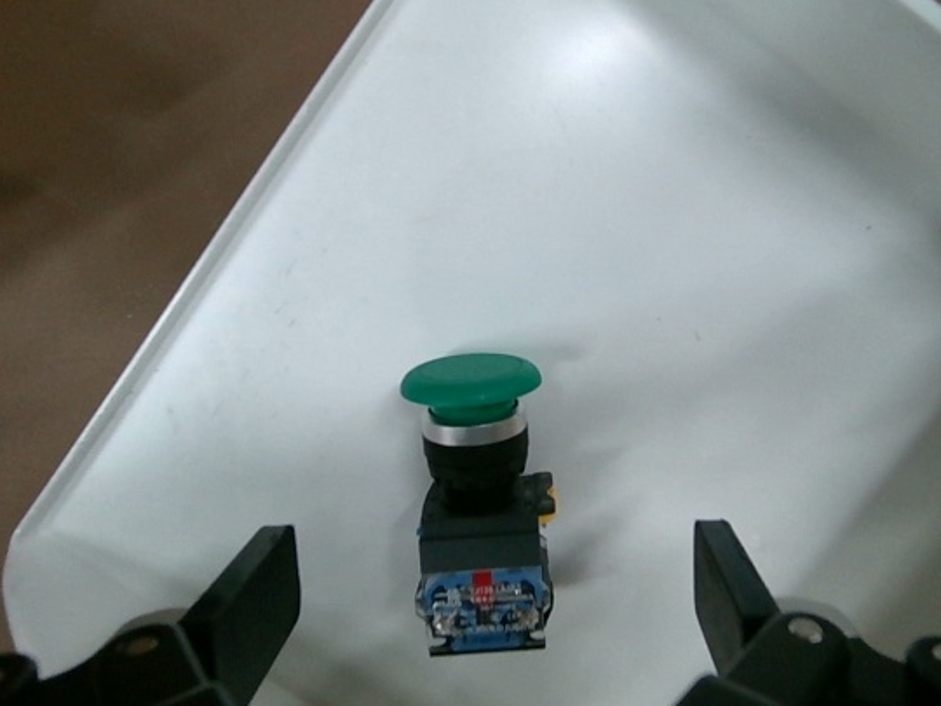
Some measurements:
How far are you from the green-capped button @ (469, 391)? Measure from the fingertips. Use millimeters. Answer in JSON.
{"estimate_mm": 36}
